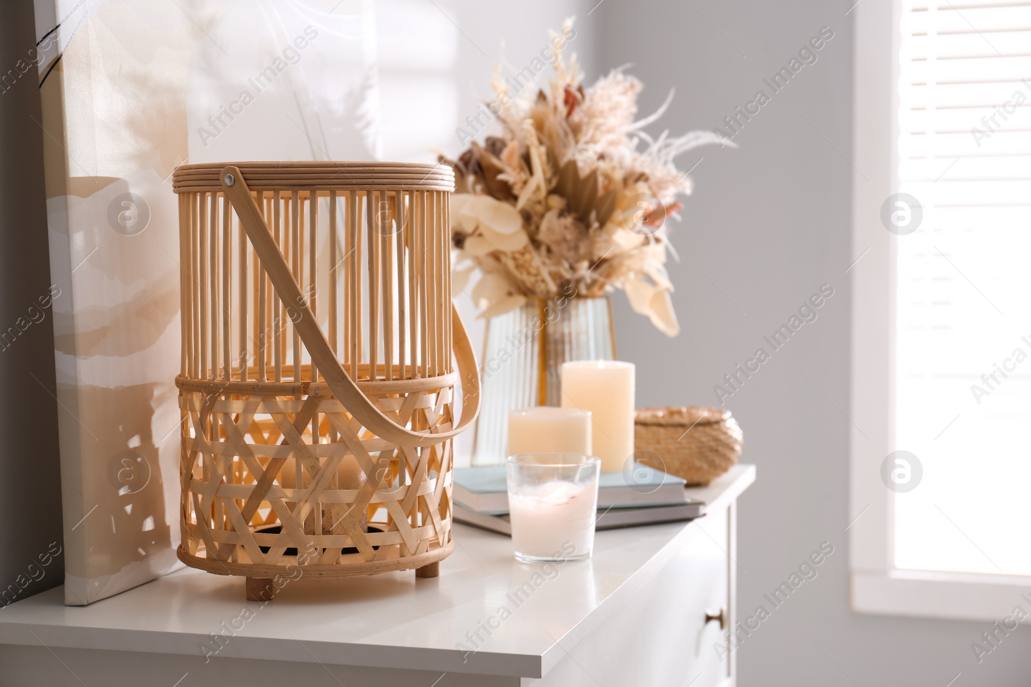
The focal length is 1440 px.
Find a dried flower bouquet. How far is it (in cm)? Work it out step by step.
Position in the image: (568, 196)
Opposite edges: (515, 307), (618, 69)
Size in the image = sqrt((618 - 515)^2 + (307 - 69)^2) = 259 px
Real size ≈ 26.3 cm
Depth = focal length * real size / size in the image = 1440 * 26.3 / 259 = 146.2 cm
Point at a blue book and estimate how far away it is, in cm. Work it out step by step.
Position in the image: (609, 489)
Opposite edges: (455, 489), (682, 489)
Size in the image = 682 - 455 = 227 px
Real size ≈ 19.4 cm
Depth = focal length * real size / size in the image = 1440 * 19.4 / 227 = 123.1 cm
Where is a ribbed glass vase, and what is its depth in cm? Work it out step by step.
Position in the image: (534, 362)
Opposite edges: (472, 463), (604, 295)
Size in the image = sqrt((604 - 472)^2 + (463 - 295)^2) = 214 px
Real size ≈ 22.0 cm
Depth = focal length * real size / size in the image = 1440 * 22.0 / 214 = 148.0 cm
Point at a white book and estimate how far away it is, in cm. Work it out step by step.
Position in the image: (600, 523)
Opposite edges: (456, 521), (703, 513)
Size in the image = sqrt((703 - 456)^2 + (521 - 513)^2) = 247 px
Real size ≈ 20.8 cm
Depth = focal length * real size / size in the image = 1440 * 20.8 / 247 = 121.3 cm
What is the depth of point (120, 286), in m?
1.01
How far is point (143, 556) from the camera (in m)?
1.03
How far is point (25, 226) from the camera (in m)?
1.01
